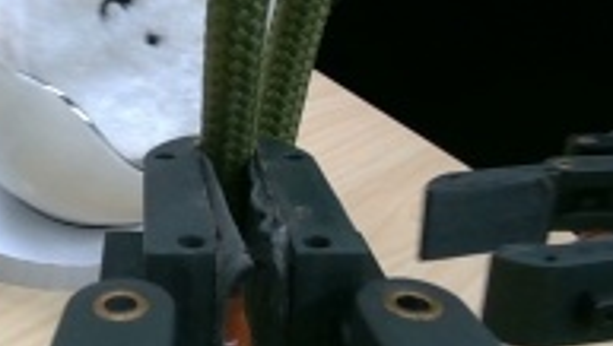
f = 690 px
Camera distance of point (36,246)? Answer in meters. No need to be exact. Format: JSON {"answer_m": 0.28}
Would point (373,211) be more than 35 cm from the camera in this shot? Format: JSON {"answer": true}
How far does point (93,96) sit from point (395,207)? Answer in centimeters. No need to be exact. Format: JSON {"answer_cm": 25}
